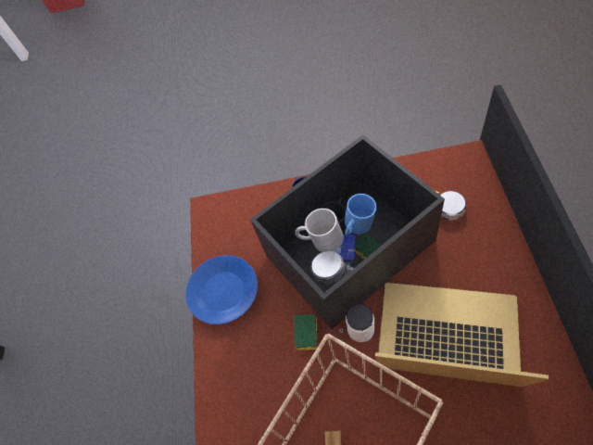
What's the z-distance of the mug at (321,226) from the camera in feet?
Approximately 4 feet.
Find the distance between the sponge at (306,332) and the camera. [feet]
Approximately 4 feet.
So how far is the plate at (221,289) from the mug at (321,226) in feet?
Approximately 1 foot.
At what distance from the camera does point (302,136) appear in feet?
Approximately 9 feet.
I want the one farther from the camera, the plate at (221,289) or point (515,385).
The plate at (221,289).
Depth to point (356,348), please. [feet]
Approximately 4 feet.
